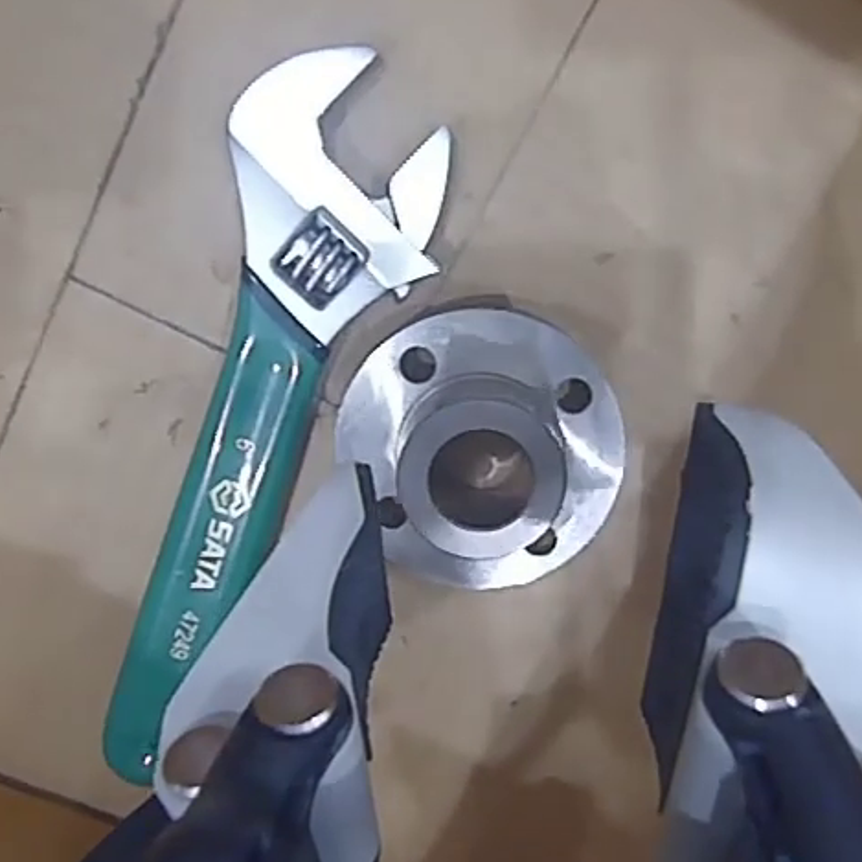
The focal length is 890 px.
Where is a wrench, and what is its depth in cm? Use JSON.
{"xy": [329, 245], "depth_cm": 15.7}
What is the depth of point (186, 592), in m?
0.175
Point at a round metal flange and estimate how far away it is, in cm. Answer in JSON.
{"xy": [486, 427], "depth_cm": 16.1}
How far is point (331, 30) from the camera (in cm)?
15.1
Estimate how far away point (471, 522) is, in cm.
16.4
